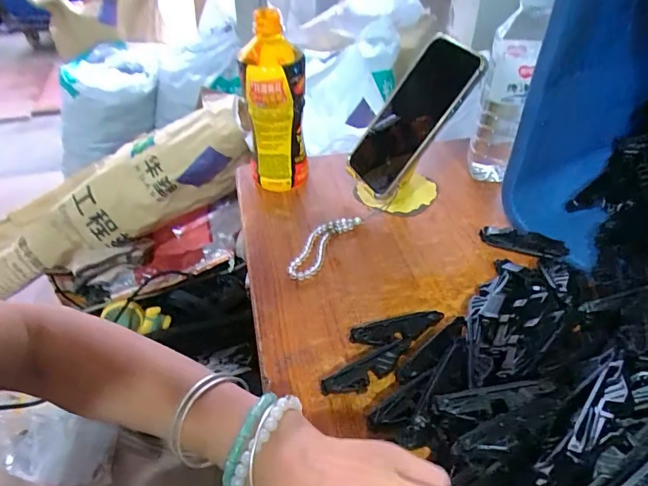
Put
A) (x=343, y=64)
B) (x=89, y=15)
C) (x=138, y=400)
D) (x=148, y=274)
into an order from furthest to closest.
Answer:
(x=89, y=15)
(x=343, y=64)
(x=148, y=274)
(x=138, y=400)

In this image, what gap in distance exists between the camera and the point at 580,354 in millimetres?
319

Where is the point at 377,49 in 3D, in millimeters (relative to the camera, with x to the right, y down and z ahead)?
(138, -502, 1158)

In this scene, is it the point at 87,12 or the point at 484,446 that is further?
the point at 87,12

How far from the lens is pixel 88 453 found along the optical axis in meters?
0.88

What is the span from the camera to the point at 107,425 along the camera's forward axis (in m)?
0.92

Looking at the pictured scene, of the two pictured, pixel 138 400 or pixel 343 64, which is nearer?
pixel 138 400

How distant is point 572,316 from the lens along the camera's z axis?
0.35 meters

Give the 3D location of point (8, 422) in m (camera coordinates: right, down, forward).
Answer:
(-0.549, 0.312, 0.778)

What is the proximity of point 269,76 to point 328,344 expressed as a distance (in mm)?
274

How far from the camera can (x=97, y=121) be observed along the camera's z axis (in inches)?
50.23

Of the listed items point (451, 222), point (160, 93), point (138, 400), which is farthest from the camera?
point (160, 93)

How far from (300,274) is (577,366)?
0.785ft

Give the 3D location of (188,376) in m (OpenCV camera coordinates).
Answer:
(-0.091, 0.090, 0.300)

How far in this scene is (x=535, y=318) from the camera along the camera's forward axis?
0.34 metres

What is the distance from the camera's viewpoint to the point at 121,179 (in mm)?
801

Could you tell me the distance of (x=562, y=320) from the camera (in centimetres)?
33.9

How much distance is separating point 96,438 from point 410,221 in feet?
2.62

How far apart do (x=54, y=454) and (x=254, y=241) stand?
701 mm

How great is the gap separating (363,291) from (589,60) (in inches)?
12.28

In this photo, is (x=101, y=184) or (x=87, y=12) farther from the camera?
(x=87, y=12)

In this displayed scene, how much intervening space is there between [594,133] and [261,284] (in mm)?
397

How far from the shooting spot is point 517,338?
1.055 feet
